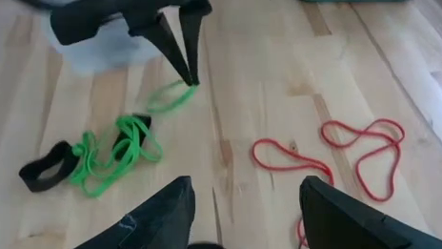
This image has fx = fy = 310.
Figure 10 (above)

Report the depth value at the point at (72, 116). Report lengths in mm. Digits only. 346
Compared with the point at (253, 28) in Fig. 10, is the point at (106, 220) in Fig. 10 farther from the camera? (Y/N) N.
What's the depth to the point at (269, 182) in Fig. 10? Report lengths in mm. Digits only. 285
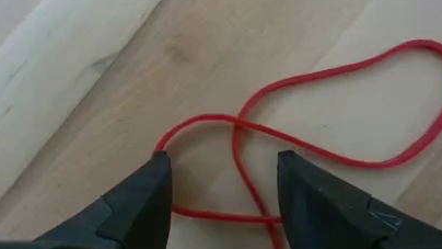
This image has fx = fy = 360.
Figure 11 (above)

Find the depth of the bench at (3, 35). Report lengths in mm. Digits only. 112
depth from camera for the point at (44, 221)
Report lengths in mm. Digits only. 108
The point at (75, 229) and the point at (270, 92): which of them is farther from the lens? point at (270, 92)
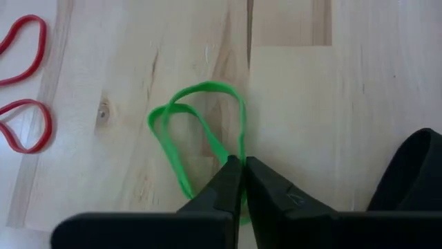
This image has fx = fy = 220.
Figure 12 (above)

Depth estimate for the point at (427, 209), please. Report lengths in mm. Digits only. 82
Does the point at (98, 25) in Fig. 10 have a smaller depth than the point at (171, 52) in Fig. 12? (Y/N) N.
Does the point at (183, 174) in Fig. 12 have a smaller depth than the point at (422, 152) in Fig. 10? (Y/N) Y.
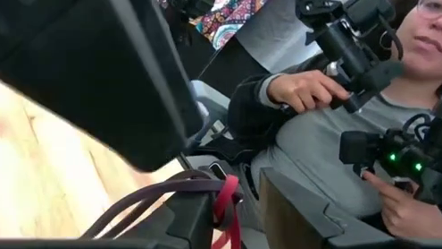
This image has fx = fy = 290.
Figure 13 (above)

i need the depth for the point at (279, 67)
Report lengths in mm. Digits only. 2199
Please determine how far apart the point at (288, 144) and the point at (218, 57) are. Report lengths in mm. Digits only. 1969
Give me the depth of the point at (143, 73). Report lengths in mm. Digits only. 58
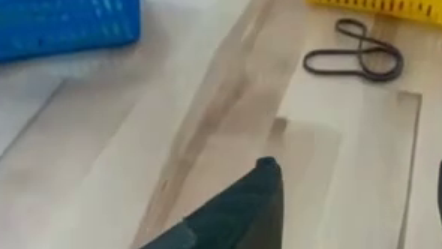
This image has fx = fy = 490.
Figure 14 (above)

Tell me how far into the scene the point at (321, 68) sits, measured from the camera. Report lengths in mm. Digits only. 326
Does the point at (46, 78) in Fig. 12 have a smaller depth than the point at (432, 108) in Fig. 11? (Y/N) N.
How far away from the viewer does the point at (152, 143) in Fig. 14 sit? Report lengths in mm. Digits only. 298
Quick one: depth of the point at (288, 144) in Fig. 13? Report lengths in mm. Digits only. 669
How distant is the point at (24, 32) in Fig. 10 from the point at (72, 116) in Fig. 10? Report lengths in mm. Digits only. 194
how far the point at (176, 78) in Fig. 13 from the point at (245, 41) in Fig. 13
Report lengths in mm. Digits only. 2329
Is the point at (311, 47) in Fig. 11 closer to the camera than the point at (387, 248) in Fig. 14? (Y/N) Y.
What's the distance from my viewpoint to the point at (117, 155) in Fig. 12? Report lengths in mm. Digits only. 123
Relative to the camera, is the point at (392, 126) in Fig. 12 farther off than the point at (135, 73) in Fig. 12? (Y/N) N.
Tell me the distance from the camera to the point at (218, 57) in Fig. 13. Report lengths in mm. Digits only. 2525
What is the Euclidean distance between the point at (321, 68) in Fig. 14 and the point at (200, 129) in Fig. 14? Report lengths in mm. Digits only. 94
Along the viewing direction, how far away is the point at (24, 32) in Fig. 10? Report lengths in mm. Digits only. 446
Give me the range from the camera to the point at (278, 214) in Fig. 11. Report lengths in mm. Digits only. 106
